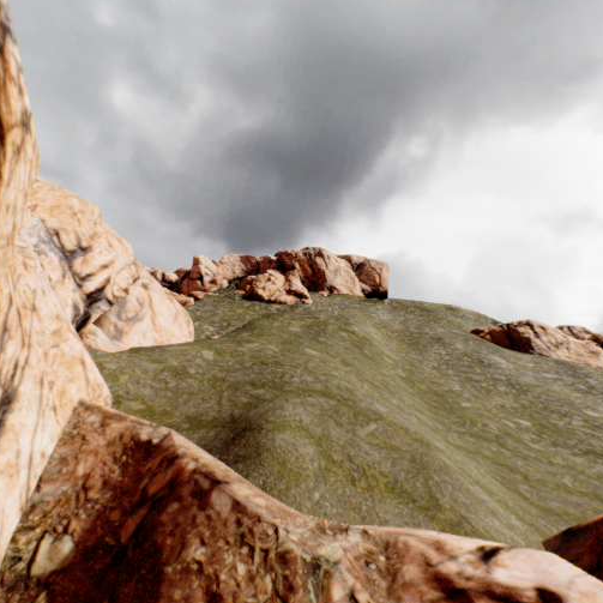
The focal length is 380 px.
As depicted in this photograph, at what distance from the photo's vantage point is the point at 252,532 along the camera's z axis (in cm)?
691

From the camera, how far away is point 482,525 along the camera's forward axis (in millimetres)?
10390

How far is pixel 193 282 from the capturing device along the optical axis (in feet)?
249

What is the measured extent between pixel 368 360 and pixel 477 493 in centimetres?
1762

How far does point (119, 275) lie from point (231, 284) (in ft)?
185

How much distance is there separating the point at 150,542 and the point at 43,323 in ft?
21.9

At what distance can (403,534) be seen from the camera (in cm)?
787

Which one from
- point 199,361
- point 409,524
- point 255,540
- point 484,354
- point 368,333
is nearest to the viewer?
point 255,540

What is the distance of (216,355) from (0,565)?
1327cm

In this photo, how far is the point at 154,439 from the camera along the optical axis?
10431 mm

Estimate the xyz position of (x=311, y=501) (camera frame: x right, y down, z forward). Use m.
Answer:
(0.21, 4.71, 9.48)

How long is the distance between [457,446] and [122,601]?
15.7m

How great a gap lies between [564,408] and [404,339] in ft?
68.0

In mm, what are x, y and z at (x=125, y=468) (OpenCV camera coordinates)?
(-4304, 4011, 9506)

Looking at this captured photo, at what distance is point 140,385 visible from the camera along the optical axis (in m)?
15.8

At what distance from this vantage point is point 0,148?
5933 millimetres

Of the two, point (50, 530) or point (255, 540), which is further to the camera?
point (50, 530)

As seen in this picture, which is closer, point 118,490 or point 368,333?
point 118,490

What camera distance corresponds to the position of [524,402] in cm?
3032

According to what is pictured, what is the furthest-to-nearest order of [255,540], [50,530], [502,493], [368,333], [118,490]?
1. [368,333]
2. [502,493]
3. [118,490]
4. [50,530]
5. [255,540]

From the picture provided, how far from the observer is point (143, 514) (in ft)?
25.6

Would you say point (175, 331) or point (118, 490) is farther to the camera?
point (175, 331)

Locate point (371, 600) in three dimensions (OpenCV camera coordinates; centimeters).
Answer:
(105, 452, 623)
